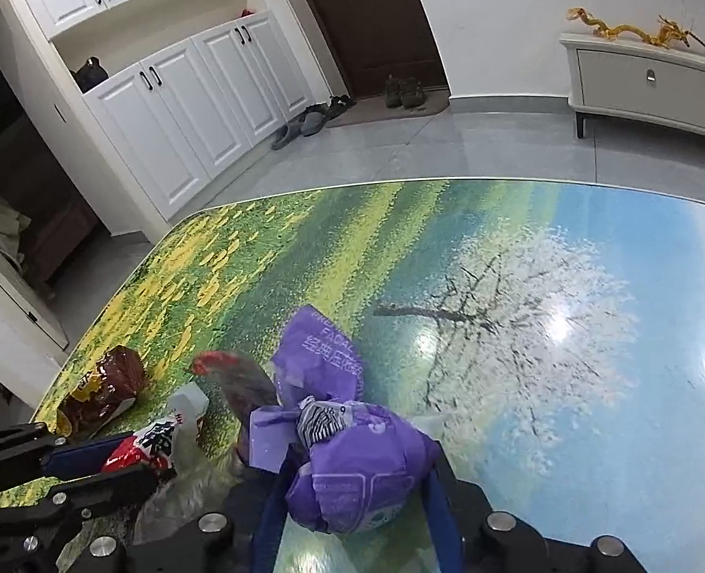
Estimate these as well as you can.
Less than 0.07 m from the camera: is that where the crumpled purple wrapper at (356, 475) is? no
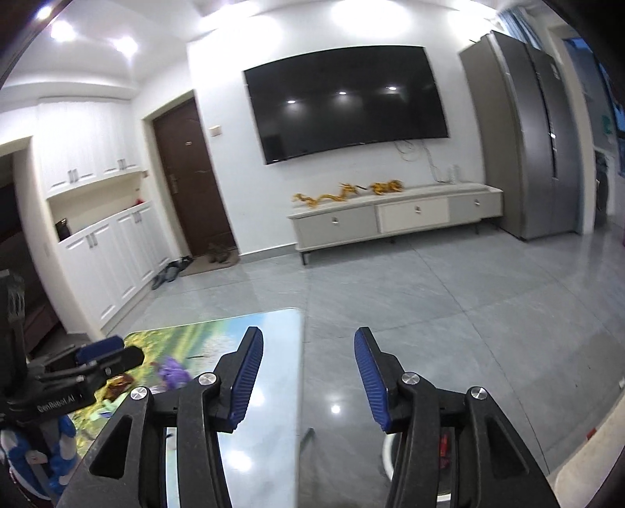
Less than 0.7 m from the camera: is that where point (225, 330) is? yes
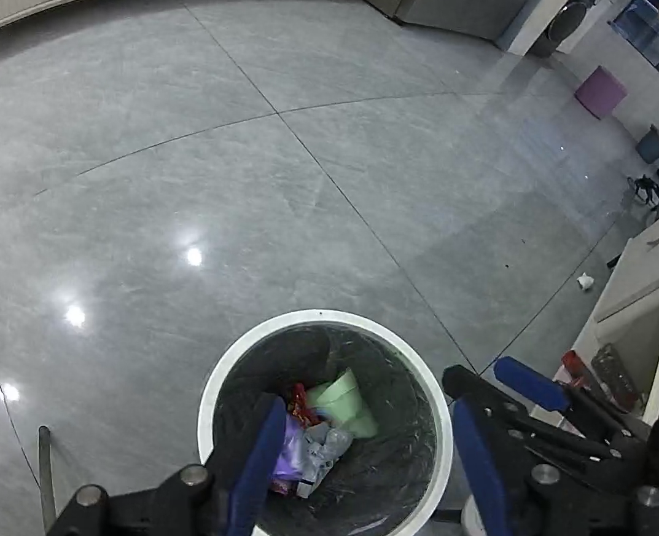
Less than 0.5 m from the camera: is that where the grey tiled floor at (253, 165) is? no
